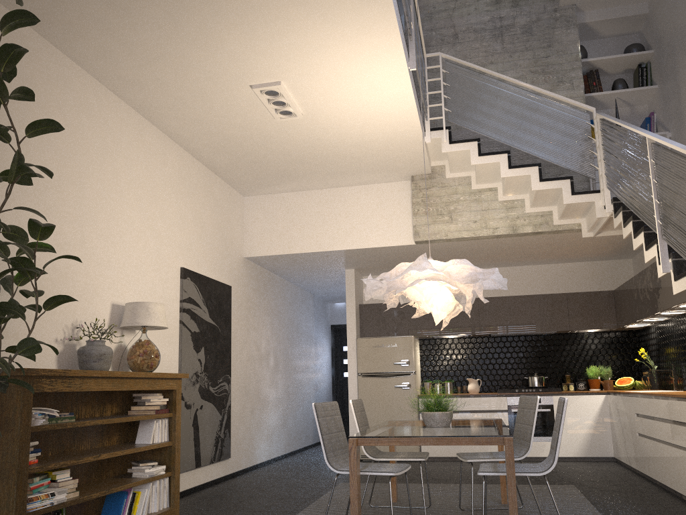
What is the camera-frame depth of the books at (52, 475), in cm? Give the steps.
Edge pixels: (38, 476), (70, 472)
Physical size across the view ≈ 20.9 cm
Size in the image = sqrt((70 - 38)^2 + (476 - 472)^2) = 32 px
Focal length ≈ 590 px
Distance from the camera = focal length * physical size / size in the image = 590 * 20.9 / 32 = 385.3 cm
